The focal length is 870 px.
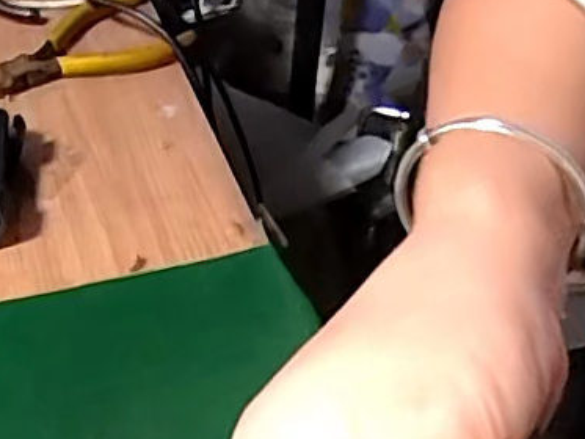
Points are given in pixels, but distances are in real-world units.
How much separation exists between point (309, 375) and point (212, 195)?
215 mm

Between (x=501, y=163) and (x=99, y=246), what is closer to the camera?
(x=501, y=163)

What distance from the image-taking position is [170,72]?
18.52 inches

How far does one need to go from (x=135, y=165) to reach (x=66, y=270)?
0.244 feet

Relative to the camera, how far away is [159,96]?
456 mm

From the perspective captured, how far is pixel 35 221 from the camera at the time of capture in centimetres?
38.0

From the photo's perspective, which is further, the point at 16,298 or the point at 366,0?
the point at 366,0

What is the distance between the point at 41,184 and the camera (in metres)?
0.402

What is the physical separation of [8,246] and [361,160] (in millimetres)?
545

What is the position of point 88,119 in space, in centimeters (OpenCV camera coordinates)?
(-10.4, -5.1, 43.8)

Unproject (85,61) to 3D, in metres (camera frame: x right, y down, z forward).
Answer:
(-0.109, -0.083, 0.454)

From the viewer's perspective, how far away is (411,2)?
53.96 inches

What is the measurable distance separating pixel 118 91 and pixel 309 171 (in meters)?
0.420

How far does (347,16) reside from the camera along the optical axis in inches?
54.18

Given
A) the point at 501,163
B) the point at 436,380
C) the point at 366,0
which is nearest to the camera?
the point at 436,380

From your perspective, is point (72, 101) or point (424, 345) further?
point (72, 101)

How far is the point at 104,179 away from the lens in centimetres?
40.6

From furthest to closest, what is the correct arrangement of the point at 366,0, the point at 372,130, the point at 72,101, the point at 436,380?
the point at 366,0 > the point at 372,130 > the point at 72,101 > the point at 436,380

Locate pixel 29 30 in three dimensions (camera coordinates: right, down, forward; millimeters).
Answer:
(-152, -109, 492)

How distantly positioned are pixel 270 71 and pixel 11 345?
125.7cm

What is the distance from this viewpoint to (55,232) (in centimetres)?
37.9

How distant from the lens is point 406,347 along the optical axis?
0.184 meters

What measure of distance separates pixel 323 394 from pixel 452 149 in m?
0.092
